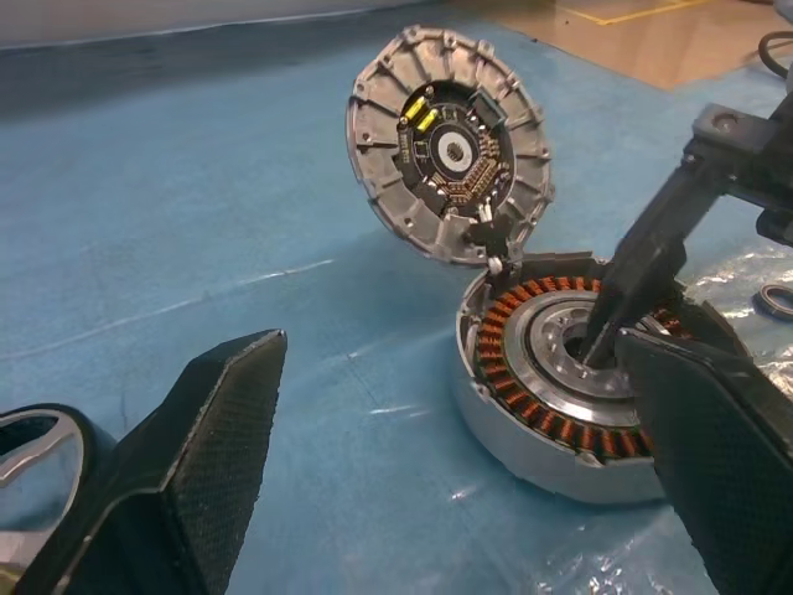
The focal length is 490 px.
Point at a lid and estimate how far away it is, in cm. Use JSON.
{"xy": [450, 154], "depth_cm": 18.4}
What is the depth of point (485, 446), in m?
0.163
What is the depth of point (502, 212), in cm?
18.7
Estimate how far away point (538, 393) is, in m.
0.149
